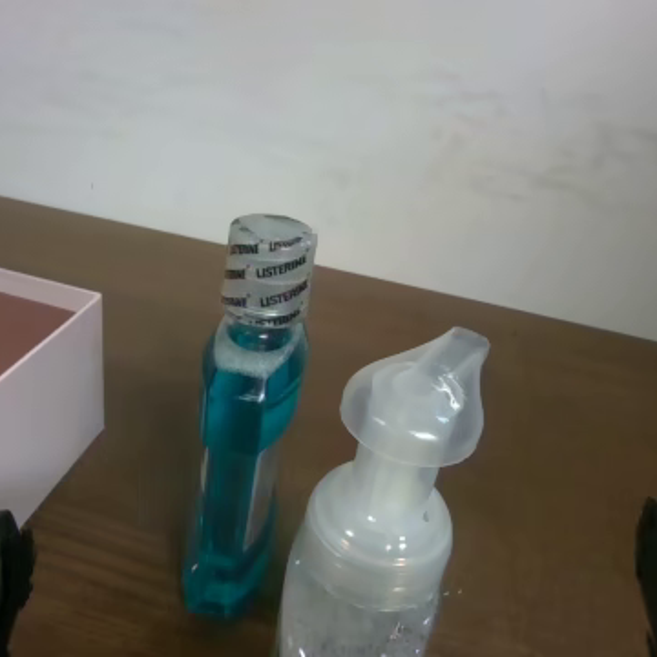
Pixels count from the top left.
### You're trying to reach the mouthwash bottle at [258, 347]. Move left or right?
From what I can see, left.

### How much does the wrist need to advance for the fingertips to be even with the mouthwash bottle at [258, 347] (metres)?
The mouthwash bottle at [258, 347]: 0.117 metres.

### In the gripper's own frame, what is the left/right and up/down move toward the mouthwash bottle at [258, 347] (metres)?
Go 0.018 metres left and 0.023 metres down.

